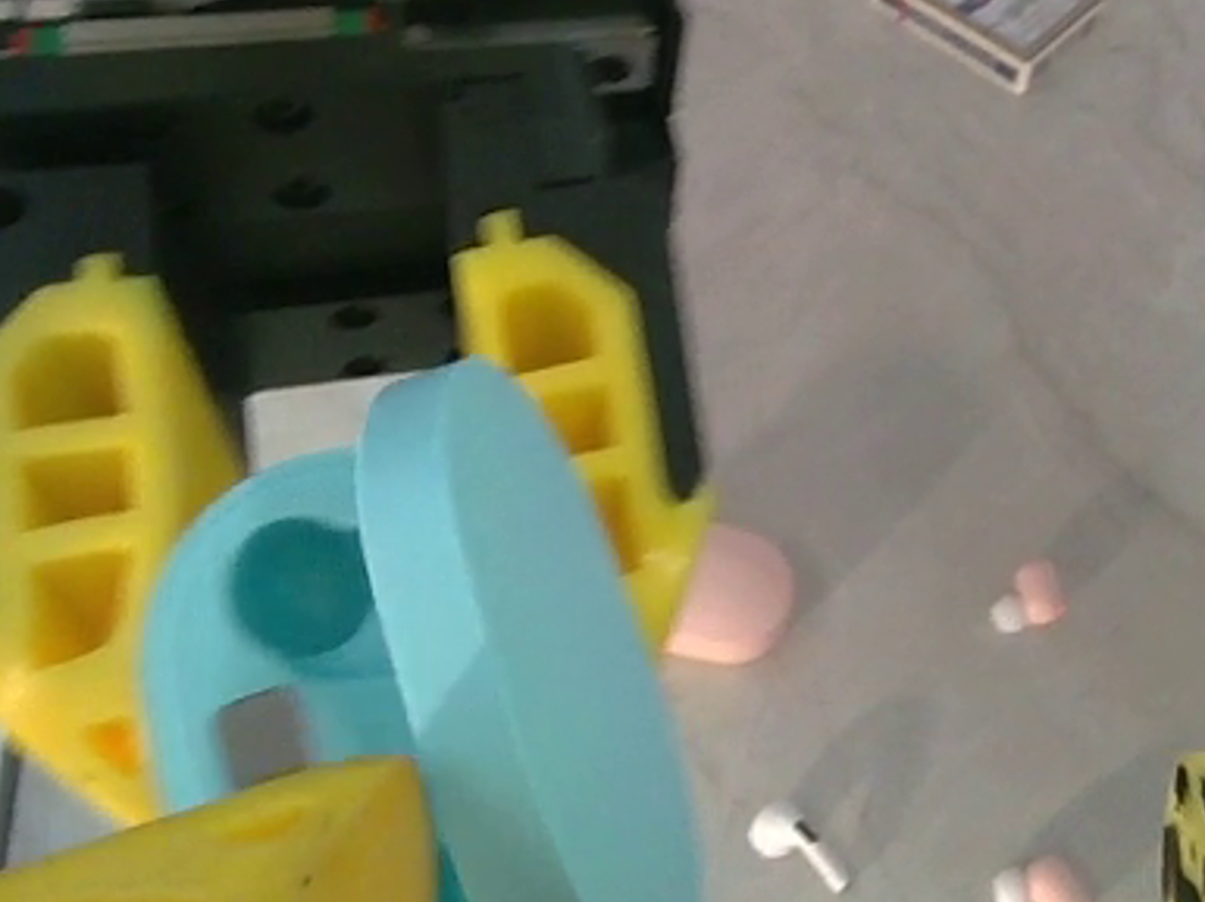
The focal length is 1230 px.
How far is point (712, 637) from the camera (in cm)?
38.4
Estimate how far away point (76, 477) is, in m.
0.13
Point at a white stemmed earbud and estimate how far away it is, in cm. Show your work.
Pixel: (777, 831)
Opposite edges: (758, 813), (840, 895)
Size in the image = √((840 - 758)² + (895 - 813)²) = 116 px
Physical size ≈ 3.4 cm
Distance from the camera = focal length · physical size / size in the image = 1230 · 3.4 / 116 = 36.1 cm
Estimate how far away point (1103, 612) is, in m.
0.41
